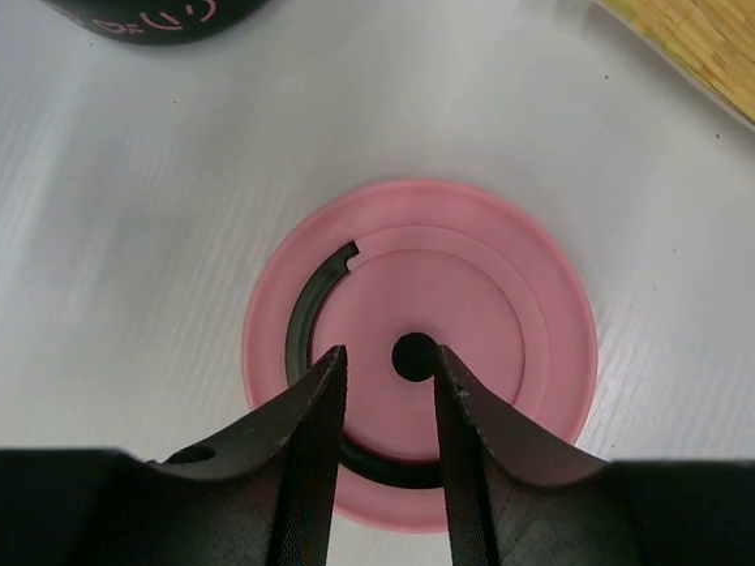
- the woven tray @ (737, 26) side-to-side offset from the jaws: Right 4.4 inches.
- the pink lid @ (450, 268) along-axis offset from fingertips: 1.4 inches.
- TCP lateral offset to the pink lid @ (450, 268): Right 0.8 inches.
